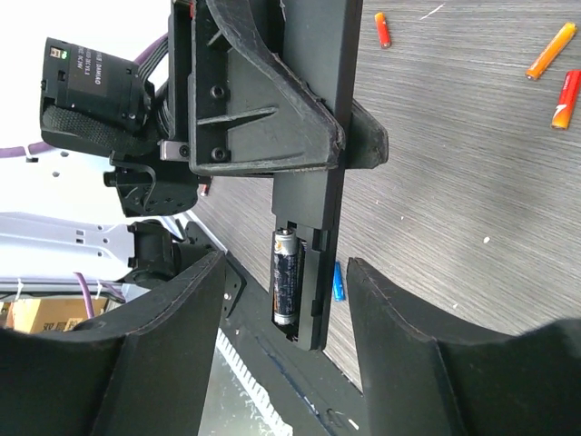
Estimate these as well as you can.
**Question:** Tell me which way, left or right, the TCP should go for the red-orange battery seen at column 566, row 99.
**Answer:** Should be right.

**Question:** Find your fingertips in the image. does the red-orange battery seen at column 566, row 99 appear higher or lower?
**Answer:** The red-orange battery seen at column 566, row 99 is higher in the image.

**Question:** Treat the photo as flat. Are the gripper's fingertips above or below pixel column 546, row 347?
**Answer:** The gripper's fingertips appear above pixel column 546, row 347 in the photo.

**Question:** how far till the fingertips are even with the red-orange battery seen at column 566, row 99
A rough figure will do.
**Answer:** Around 15 cm to go.

